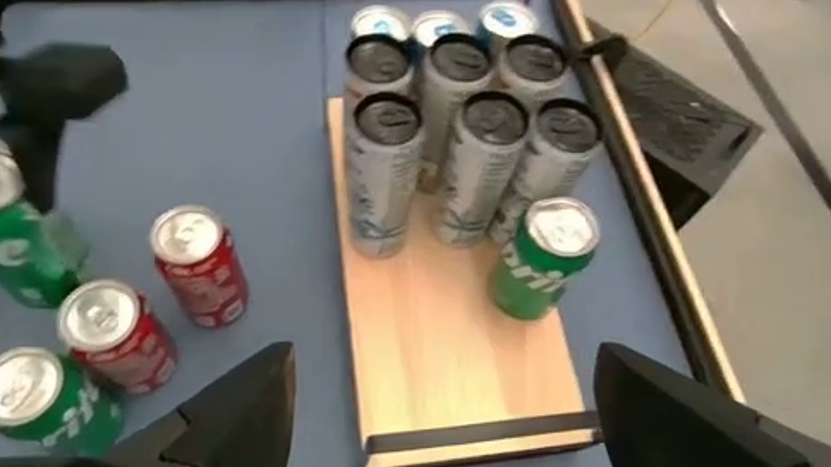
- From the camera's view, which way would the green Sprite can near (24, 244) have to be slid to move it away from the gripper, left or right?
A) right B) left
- B)
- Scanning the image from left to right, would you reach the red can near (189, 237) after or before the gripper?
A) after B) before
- B)
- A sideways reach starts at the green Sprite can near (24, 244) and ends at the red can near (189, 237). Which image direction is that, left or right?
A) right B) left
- A)
